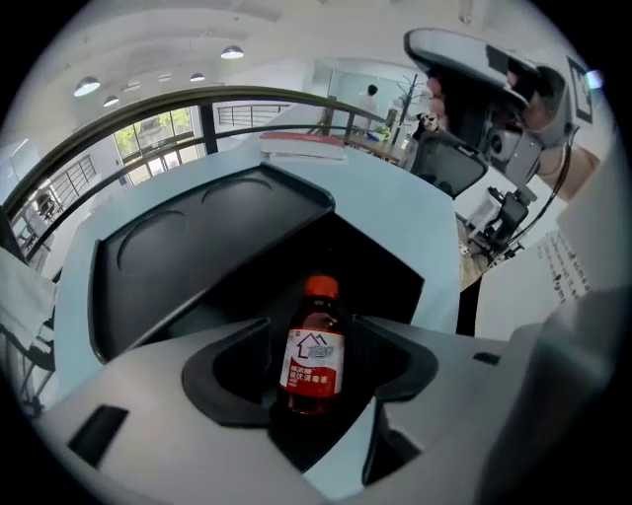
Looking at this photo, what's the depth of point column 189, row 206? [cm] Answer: 13.3 centimetres
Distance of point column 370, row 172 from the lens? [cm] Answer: 45.9 centimetres
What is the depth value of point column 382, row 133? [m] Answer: 1.441 metres
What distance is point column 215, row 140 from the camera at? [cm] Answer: 56.8 centimetres
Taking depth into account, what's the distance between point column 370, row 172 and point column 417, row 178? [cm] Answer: 29.7 centimetres
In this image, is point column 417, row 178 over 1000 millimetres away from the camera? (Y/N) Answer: N
